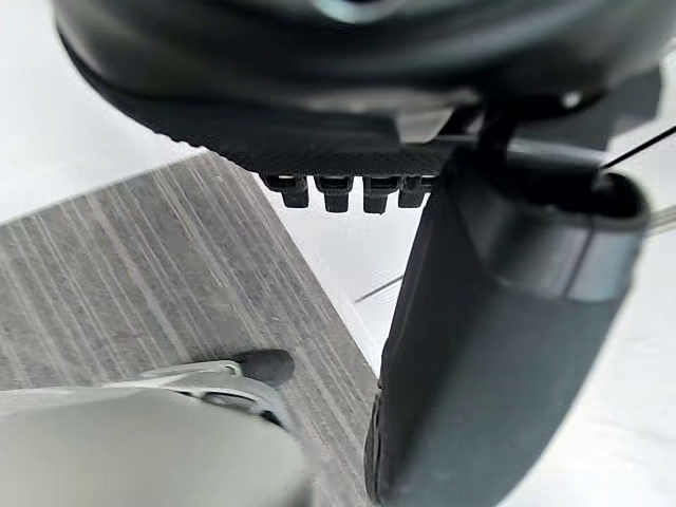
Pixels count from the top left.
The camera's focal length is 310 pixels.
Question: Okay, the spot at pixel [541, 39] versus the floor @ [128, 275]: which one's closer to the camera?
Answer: The spot at pixel [541, 39] sits closer.

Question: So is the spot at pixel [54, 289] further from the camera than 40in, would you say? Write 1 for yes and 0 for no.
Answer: 0

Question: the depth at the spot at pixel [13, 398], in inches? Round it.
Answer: Somewhere near 3in.

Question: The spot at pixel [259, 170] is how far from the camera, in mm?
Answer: 76mm from the camera.

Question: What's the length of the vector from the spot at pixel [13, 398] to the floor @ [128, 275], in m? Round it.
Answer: Looks like 0.57m.

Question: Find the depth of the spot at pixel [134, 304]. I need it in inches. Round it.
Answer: Approximately 22in.

